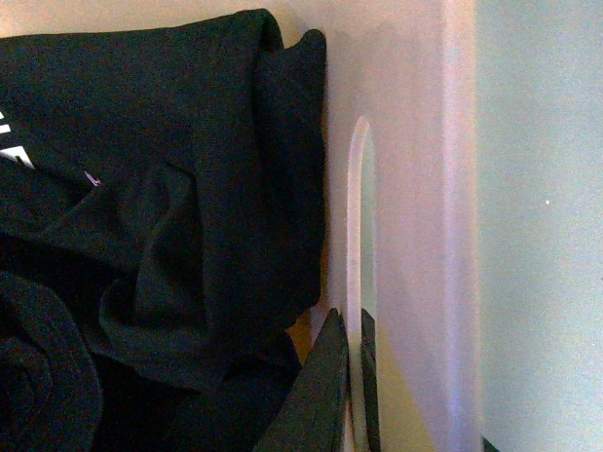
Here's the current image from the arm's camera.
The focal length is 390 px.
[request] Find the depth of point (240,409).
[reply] 0.189 meters
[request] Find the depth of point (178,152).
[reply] 0.169 meters
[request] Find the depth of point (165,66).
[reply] 0.154 meters
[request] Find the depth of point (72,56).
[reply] 0.166 meters
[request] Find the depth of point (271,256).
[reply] 0.125 meters
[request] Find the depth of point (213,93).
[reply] 0.133 meters
